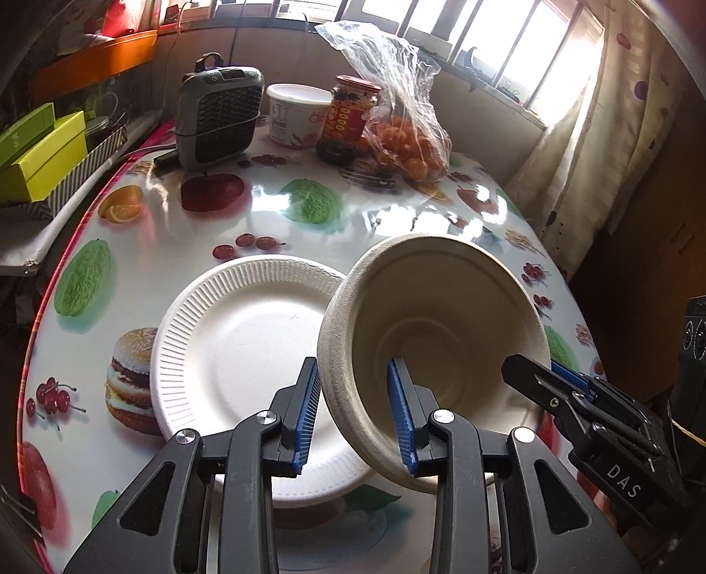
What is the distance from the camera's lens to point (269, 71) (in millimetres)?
422

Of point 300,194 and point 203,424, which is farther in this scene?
point 300,194

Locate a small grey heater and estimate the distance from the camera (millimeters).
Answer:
(219, 121), 243 millimeters

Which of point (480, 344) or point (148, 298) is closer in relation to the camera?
point (480, 344)

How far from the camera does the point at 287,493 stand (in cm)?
11.9

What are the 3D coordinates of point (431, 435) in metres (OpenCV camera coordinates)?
(0.025, 0.043, 0.073)

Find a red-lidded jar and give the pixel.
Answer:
[350, 117]

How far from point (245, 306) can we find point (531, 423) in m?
0.20

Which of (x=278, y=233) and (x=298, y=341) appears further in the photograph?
(x=278, y=233)

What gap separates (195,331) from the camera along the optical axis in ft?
0.52

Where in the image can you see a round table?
(397, 230)

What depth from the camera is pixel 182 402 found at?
0.13m

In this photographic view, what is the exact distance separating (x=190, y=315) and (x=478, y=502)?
0.597ft

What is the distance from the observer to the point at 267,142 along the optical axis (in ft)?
1.22

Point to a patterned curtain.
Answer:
[587, 146]

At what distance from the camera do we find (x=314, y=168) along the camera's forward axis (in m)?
0.35

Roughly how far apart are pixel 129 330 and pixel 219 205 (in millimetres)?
166

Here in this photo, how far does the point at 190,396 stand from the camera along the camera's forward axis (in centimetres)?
13.4

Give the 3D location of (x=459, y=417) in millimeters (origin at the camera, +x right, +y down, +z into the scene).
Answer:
(35, 39, 76)

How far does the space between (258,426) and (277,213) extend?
0.816 ft

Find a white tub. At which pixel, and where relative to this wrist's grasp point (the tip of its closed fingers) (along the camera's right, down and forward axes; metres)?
[293, 115], offset (-0.085, -0.302, 0.199)

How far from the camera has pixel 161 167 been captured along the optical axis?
0.878 ft
